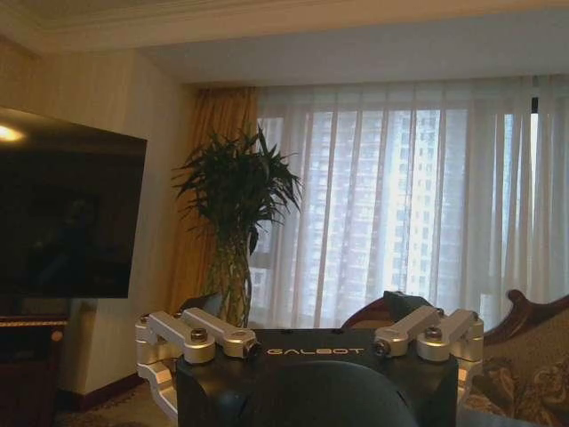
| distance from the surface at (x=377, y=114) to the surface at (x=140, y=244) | 1.90 meters |
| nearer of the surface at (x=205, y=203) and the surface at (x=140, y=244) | the surface at (x=205, y=203) |
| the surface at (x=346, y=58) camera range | 2.07 meters |
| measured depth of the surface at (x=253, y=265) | 2.70 meters |
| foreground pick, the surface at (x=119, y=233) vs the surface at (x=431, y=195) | the surface at (x=119, y=233) |
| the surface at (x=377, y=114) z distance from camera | 2.55 meters |
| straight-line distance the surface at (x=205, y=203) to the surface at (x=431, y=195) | 1.50 meters |
